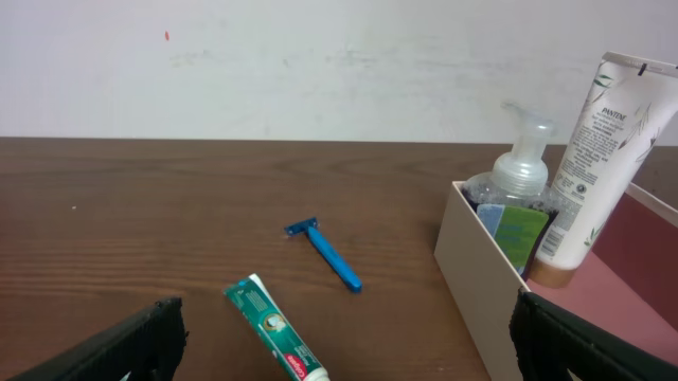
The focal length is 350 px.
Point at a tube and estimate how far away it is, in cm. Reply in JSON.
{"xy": [629, 109], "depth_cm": 25.3}
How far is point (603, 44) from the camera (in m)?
0.566
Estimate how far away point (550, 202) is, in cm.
28.6
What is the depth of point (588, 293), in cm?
33.3
